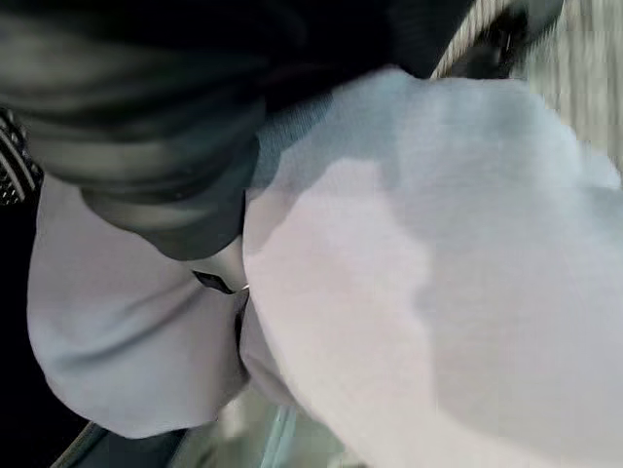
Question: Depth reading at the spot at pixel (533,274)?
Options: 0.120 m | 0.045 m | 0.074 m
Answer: 0.074 m

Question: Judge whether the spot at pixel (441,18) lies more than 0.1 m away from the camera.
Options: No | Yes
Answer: No

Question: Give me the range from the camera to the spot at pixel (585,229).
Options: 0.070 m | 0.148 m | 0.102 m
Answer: 0.070 m

